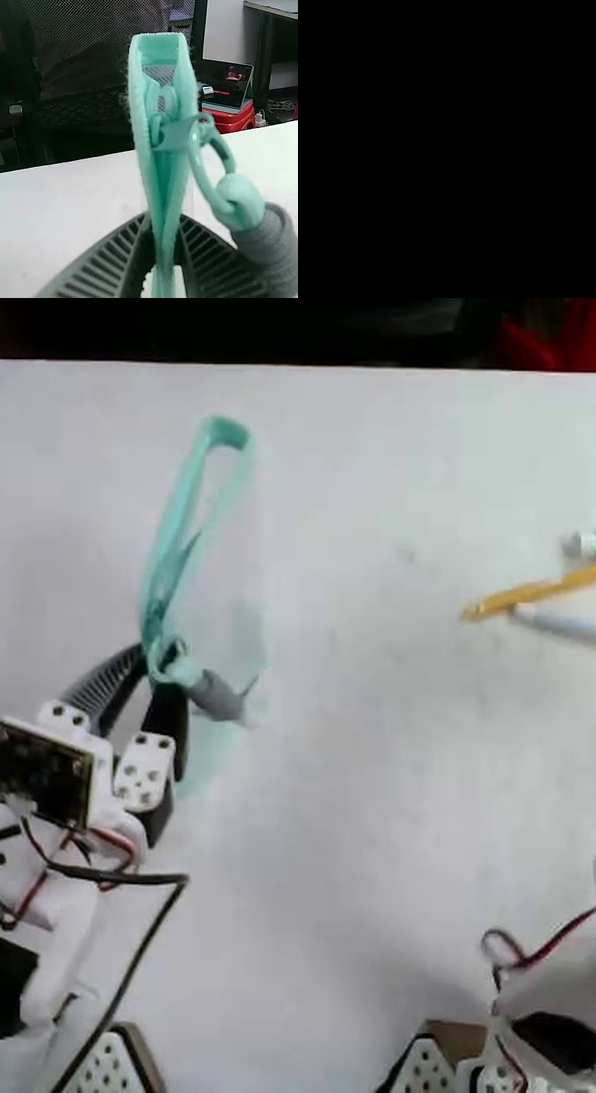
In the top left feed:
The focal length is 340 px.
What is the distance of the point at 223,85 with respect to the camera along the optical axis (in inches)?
56.66

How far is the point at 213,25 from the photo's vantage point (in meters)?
2.455

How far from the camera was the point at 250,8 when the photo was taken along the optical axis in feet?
8.140

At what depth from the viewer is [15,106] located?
33.30 inches

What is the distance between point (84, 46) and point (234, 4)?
1.915 meters

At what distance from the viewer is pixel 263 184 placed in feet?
1.367

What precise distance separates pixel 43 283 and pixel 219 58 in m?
2.479

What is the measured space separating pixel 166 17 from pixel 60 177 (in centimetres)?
58.2

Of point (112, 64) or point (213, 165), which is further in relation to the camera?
point (112, 64)

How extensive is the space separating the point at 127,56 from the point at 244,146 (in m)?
0.509

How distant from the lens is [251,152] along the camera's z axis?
485mm

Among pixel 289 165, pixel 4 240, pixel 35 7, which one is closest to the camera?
pixel 4 240

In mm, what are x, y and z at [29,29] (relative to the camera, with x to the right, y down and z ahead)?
(-276, -279, 836)

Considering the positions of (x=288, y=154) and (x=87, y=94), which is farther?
(x=87, y=94)

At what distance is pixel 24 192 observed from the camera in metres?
0.443

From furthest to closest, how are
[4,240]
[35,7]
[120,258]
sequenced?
1. [35,7]
2. [4,240]
3. [120,258]

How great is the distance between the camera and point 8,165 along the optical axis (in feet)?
5.748

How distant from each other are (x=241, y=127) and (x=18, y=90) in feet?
2.955

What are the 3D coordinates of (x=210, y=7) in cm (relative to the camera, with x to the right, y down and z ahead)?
(42.8, -99.4, 240.1)

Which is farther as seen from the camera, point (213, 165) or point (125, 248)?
point (213, 165)

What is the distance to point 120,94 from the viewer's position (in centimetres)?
87.5

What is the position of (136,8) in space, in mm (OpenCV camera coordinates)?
(-31, -341, 845)

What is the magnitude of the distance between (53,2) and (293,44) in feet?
7.424
